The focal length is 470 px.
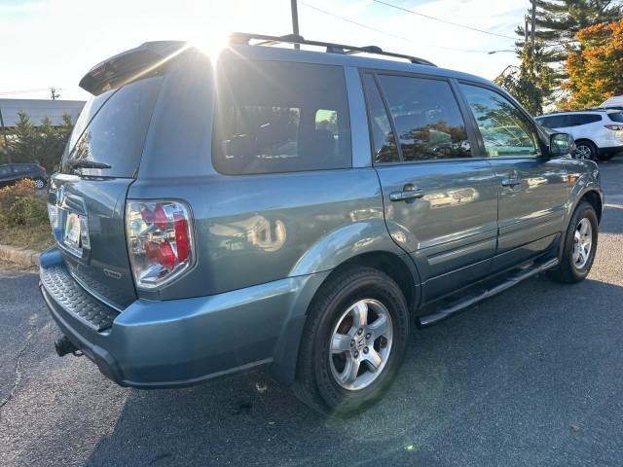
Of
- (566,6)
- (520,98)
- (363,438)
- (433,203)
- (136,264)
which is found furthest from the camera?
(566,6)

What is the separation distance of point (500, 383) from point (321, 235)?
4.96 ft

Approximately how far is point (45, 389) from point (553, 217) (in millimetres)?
4041

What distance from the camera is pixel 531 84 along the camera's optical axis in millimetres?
20859

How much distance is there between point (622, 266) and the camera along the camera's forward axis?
16.1 ft

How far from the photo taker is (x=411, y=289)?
2.88m

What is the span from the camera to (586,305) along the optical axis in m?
3.95

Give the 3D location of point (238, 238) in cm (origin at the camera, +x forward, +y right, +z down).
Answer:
(201, -31, 2)

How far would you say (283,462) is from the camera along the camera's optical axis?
7.30 feet

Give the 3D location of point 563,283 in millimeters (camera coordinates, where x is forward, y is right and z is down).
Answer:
(4465, 2403, 479)

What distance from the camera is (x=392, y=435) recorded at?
2398 millimetres

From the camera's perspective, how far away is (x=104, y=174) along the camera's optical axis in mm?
2229

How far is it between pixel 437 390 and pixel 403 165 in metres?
1.35

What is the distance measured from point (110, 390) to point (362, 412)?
1594 mm

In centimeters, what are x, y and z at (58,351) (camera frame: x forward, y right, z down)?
(259, -140, 66)

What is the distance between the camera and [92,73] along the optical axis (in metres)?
2.61

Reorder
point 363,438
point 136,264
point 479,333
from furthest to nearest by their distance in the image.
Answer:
point 479,333
point 363,438
point 136,264

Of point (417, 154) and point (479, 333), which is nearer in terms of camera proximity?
point (417, 154)

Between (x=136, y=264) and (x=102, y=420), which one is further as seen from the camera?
(x=102, y=420)

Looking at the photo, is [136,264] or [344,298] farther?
[344,298]

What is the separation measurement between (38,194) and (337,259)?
27.3ft

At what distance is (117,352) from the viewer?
1.96 m

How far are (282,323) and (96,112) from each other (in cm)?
160
